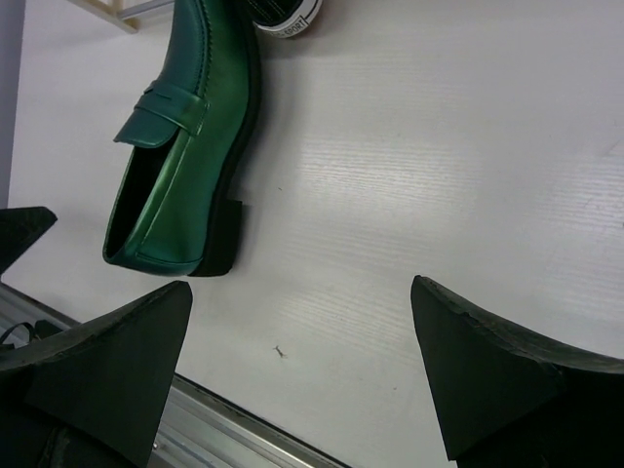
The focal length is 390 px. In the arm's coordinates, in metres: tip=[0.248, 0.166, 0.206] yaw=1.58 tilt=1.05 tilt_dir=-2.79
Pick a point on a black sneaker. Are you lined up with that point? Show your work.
Black sneaker: pixel (280, 19)
Spot straight below the gripper: (423, 275)
Error right in the picture ≈ -0.091 m
Error up in the picture ≈ 0.209 m
Picture right, in the arm's axes = (cos(yaw), sin(yaw)) = (cos(1.58), sin(1.58)) = (-0.009, 1.000)
Picture up, in the arm's axes = (-sin(yaw), cos(yaw)) = (-1.000, -0.009)
Move = error right × picture right + error up × picture up = -0.091 × (-0.009, 1.000) + 0.209 × (-1.000, -0.009) = (-0.208, -0.093) m
New position = tip + move = (0.248, 0.166) + (-0.208, -0.093) = (0.040, 0.073) m
Length of the move = √((-0.208)² + (-0.093)²) = 0.228 m
Lined up (within 0.02 m)? 0.228 ≥ 0.02, so no
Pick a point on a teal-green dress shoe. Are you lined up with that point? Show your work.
Teal-green dress shoe: pixel (174, 226)
Spot straight below the gripper: (423, 275)
Error right in the picture ≈ -0.185 m
Error up in the picture ≈ 0.043 m
Picture right, in the arm's axes = (cos(yaw), sin(yaw)) = (cos(1.58), sin(1.58)) = (-0.009, 1.000)
Picture up, in the arm's axes = (-sin(yaw), cos(yaw)) = (-1.000, -0.009)
Move = error right × picture right + error up × picture up = -0.185 × (-0.009, 1.000) + 0.043 × (-1.000, -0.009) = (-0.041, -0.185) m
New position = tip + move = (0.248, 0.166) + (-0.041, -0.185) = (0.207, -0.019) m
Length of the move = √((-0.041)² + (-0.185)²) = 0.189 m
Lined up (within 0.02 m)? 0.189 ≥ 0.02, so no
